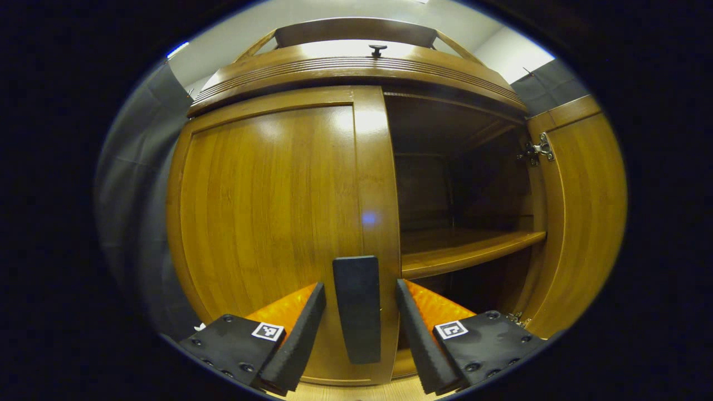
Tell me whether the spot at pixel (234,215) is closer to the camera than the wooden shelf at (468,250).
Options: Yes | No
Yes
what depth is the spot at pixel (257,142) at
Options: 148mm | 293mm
148mm
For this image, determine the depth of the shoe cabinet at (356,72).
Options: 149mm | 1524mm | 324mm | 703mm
149mm
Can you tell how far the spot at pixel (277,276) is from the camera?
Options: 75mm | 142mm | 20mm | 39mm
142mm
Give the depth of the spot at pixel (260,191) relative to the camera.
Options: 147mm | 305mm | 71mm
147mm
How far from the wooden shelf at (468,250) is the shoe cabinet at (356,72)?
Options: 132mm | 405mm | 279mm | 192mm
279mm
